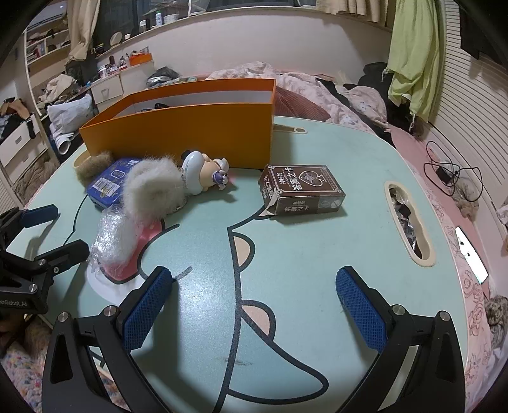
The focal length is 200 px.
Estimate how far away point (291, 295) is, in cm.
10.3
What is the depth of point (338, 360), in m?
0.074
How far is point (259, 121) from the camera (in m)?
0.144
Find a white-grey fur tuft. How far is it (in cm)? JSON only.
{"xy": [154, 191], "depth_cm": 12.5}
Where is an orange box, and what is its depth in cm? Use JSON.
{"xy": [223, 118], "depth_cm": 14.3}
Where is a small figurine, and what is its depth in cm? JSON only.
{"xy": [202, 172], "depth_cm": 14.2}
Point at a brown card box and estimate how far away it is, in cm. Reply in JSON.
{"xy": [291, 190], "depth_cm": 13.1}
